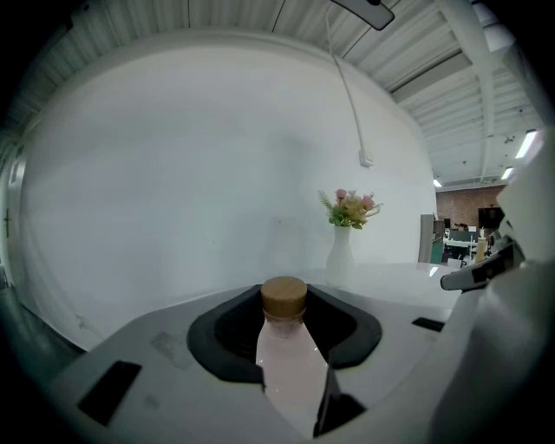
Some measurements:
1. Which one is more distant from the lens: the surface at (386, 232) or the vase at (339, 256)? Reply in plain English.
From the camera's viewpoint, the farther of the surface at (386, 232) and the vase at (339, 256) is the surface at (386, 232).
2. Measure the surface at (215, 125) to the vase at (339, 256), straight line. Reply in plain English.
distance from the surface at (215, 125) to the vase at (339, 256) is roughly 64.5 cm
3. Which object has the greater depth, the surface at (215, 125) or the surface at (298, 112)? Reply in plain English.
Between the surface at (215, 125) and the surface at (298, 112), the greater distance from the camera belongs to the surface at (298, 112).
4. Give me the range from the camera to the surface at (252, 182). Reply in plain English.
The camera depth at the surface at (252, 182) is 45.8 cm.
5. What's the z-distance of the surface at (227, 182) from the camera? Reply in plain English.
The surface at (227, 182) appears at a camera distance of 42.9 cm.
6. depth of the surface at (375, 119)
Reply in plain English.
From the viewpoint of this photo, the surface at (375, 119) is 70.1 cm away.
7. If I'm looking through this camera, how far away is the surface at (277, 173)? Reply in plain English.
Measured from the camera, the surface at (277, 173) is 48.6 cm away.
